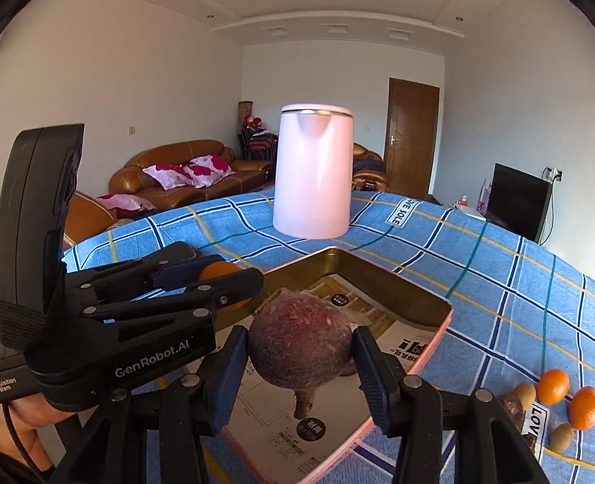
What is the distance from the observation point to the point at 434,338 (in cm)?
15.0

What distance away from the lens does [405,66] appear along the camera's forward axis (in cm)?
323.6

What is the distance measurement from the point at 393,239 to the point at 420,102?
433.8 cm

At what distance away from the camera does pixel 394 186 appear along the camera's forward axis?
164.00 inches

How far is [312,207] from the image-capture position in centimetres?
39.8

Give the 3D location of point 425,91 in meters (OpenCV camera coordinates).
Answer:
(2.153, -2.622, 3.358)

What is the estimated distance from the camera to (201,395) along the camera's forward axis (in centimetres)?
6.6

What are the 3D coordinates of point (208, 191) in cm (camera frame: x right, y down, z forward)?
(-84.1, -49.5, 227.6)

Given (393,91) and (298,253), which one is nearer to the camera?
(298,253)

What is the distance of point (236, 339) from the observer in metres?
0.10

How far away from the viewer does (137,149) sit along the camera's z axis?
232.1cm

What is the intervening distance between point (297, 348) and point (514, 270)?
39.6cm

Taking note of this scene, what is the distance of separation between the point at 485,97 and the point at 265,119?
137.96 inches

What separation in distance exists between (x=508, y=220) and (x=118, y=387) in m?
2.06

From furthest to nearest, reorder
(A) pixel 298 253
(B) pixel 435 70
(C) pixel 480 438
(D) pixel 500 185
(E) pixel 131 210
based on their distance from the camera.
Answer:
(B) pixel 435 70 → (D) pixel 500 185 → (E) pixel 131 210 → (A) pixel 298 253 → (C) pixel 480 438

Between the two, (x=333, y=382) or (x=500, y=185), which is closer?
(x=333, y=382)

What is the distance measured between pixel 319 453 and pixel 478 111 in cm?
335.4

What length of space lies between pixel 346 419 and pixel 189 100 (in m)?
3.81

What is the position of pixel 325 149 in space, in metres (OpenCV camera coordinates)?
(0.041, -0.139, 0.362)

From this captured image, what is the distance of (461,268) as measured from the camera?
328 millimetres

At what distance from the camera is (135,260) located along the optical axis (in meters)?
0.16

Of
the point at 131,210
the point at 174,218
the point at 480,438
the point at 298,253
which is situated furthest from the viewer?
the point at 131,210

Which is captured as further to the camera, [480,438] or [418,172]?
[418,172]
